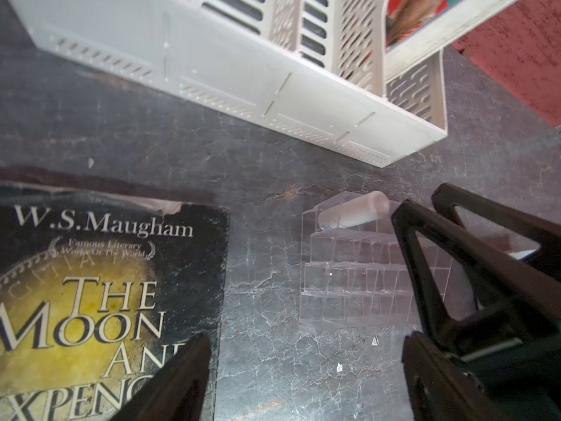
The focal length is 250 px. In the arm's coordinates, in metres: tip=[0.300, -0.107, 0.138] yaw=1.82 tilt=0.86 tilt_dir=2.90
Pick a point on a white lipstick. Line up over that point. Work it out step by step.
White lipstick: at (355, 214)
Going straight down, the gripper lands at: (230, 308)
Error right in the image ≈ 0.068 m
Error up in the image ≈ 0.063 m
Image right, in the arm's axes = (cos(yaw), sin(yaw)) = (cos(1.82), sin(1.82)) = (-0.247, 0.969)
Image up, in the arm's axes = (-sin(yaw), cos(yaw)) = (-0.969, -0.247)
Move = error right × image right + error up × image up = 0.068 × (-0.247, 0.969) + 0.063 × (-0.969, -0.247) = (-0.078, 0.050) m
New position = tip + move = (0.300, -0.107) + (-0.078, 0.050) = (0.222, -0.057) m
Distance to move = √((-0.078)² + 0.050²) = 0.093 m
Lined up already (within 0.02 m)? 0.093 ≥ 0.02, so no
